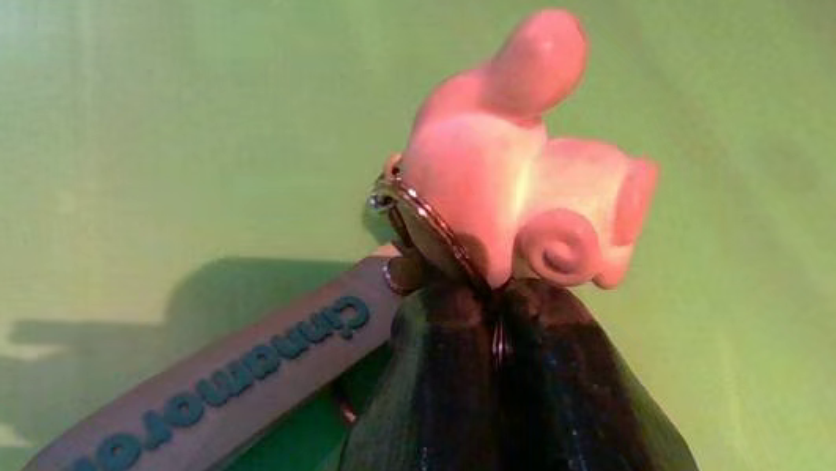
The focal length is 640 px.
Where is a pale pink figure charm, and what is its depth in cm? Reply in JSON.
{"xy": [537, 205], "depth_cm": 9.4}
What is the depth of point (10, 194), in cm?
11.1
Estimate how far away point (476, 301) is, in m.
0.089
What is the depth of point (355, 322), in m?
0.100
